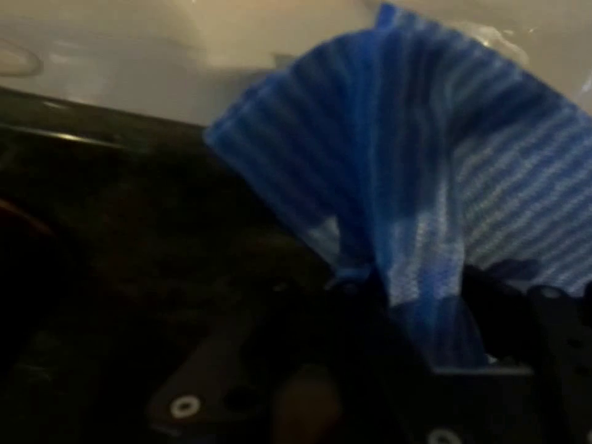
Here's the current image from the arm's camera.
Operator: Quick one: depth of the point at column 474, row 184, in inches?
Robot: 5.9
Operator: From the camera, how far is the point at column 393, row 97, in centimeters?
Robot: 13.0
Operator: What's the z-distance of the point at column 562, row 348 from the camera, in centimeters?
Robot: 8.9
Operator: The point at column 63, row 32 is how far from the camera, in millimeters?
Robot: 169
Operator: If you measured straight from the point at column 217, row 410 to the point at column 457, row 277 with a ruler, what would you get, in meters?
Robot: 0.079
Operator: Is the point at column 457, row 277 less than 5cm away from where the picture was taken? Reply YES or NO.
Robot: NO.
